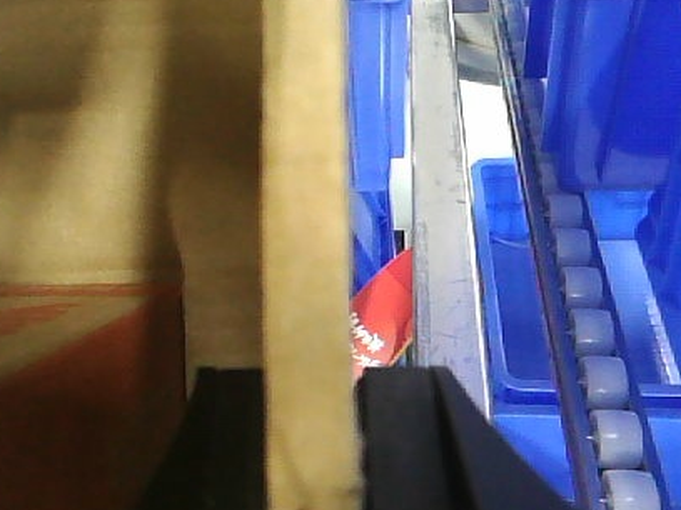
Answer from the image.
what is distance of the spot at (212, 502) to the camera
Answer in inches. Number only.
3.4

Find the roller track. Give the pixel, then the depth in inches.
(590, 397), 18.8 inches

